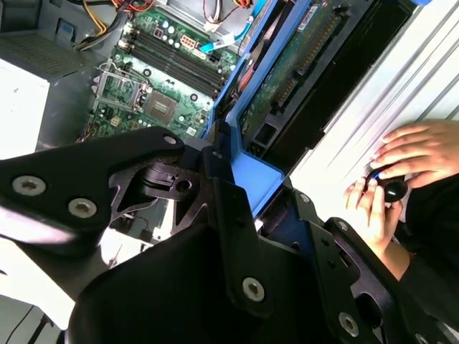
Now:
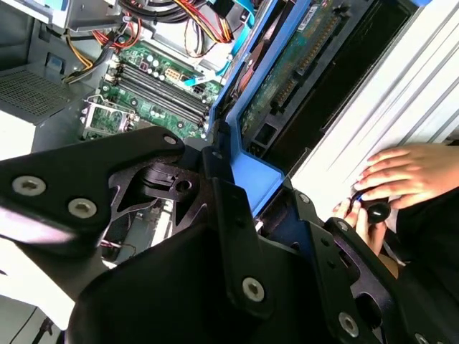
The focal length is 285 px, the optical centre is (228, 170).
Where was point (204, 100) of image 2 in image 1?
[219, 70]
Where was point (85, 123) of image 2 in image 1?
[97, 93]
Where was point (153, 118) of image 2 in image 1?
[167, 90]
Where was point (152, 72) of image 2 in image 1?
[167, 39]
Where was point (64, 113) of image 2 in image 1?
[76, 79]
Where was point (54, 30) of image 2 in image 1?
out of view
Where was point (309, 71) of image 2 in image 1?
moved
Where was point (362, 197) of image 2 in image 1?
[379, 175]
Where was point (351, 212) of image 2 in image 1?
[367, 191]
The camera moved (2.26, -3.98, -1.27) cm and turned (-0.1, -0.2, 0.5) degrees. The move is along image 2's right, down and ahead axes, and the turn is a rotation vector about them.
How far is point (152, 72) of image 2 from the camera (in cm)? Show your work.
In image 1: (167, 39)
Lens distortion: small
With the camera's turn undone = (167, 39) rotated by (0.1, 0.2, -0.5) degrees = (167, 39)
Shift in y = 39 - 72 = -33 px
Pixels from centre = 39 - 170 = -131 px
Depth = (focal length * move down - pixels from centre * move ahead) / shift = (285 * (-3.98) - (-131) * (-1.27)) / (-33) = (-1134.3 - 166.37) / (-33) = -1300.67 / (-33) = 39.4 cm
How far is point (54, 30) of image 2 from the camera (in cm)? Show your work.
In image 1: out of view, so can't triangulate
Depth by eye ≈ 37.8 cm
